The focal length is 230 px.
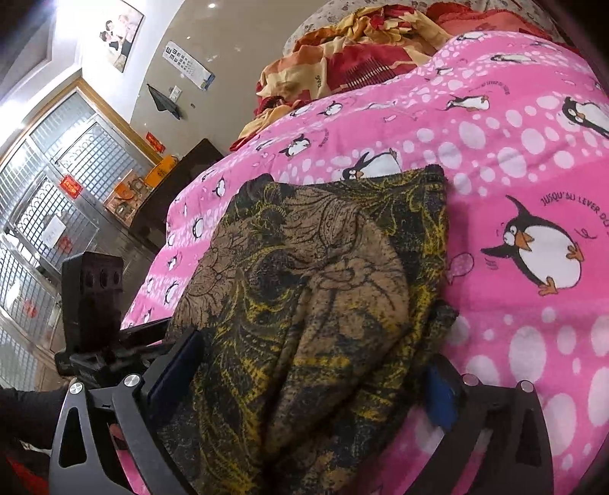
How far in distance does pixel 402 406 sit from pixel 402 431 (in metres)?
0.012

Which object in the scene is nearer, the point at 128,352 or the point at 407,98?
the point at 128,352

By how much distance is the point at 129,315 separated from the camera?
1.631 ft

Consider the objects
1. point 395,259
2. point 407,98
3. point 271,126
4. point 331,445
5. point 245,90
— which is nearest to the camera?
point 331,445

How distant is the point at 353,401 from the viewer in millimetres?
76

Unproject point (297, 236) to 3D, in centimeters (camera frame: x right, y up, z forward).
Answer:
(-0.3, 1.7, 15.6)

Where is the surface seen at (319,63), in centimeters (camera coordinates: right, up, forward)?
(5.5, 59.7, 51.4)

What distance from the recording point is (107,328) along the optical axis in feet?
0.513

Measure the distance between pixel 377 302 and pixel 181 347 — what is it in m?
0.090

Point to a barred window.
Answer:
[50, 182]

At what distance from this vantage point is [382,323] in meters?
0.082

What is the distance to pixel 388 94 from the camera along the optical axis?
0.241 meters

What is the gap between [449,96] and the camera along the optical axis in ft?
0.466

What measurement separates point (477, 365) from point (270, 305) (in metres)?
0.097

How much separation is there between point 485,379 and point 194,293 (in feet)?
0.700

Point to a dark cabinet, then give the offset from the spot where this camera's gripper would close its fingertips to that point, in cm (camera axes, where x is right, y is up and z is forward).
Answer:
(178,182), offset (-94.4, 64.4, 142.9)

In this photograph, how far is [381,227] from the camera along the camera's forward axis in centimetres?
12.2

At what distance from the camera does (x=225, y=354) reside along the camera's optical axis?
103mm

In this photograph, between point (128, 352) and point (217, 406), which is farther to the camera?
point (128, 352)

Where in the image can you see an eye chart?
[187,63]
